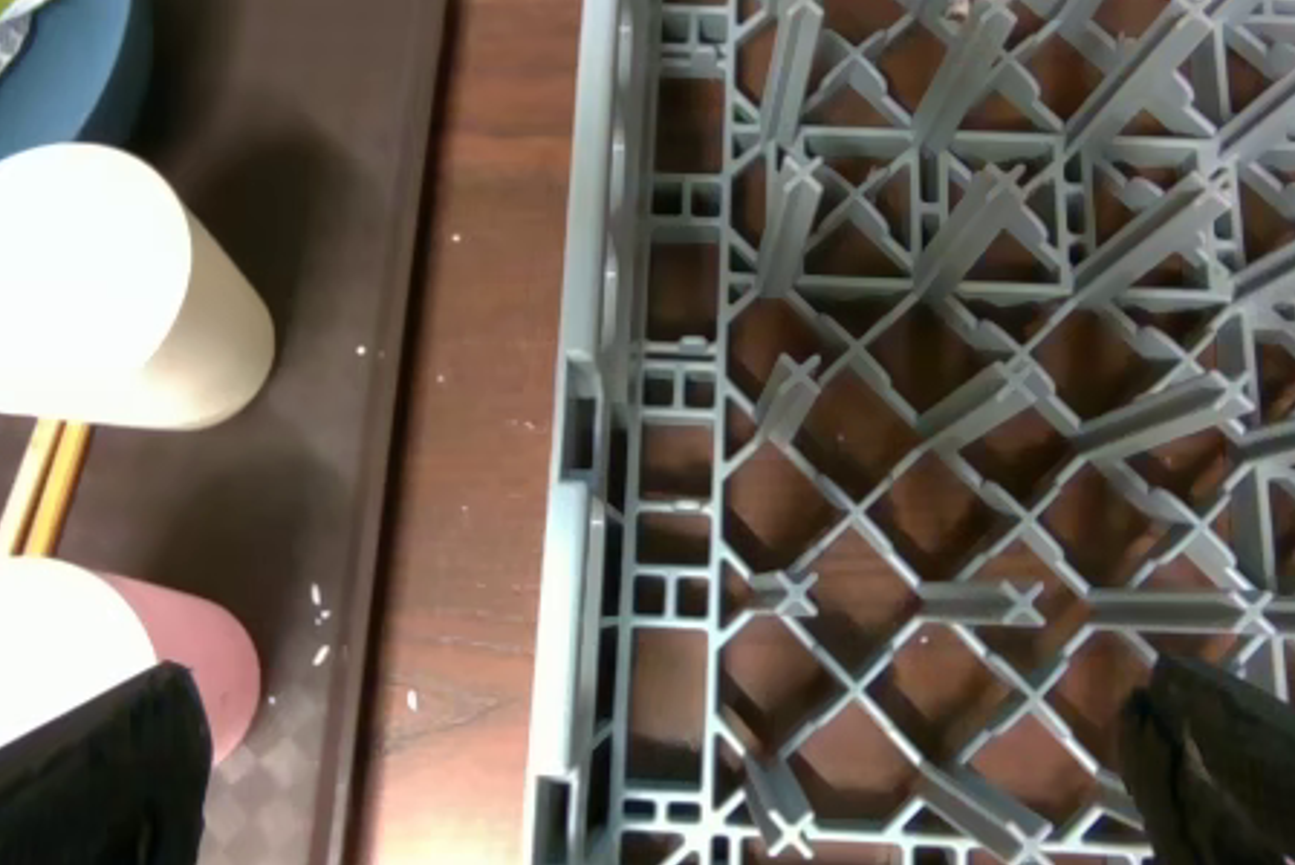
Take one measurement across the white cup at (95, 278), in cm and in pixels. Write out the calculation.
Actual size ~ 7.4 cm
Endpoints: (80, 418), (109, 148)
Apparent size = sqrt((109 - 80)**2 + (418 - 148)**2) = 272 px
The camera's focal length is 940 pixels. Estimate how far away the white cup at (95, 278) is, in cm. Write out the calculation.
Distance from the camera = focal length * actual size / apparent size = 940 * 7.4 / 272 = 25.6 cm
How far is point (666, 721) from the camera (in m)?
0.300
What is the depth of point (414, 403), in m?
0.329
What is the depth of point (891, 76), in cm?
34.4
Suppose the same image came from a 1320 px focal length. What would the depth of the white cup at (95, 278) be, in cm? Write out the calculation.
Distance from the camera = focal length * actual size / apparent size = 1320 * 7.4 / 272 = 35.9 cm
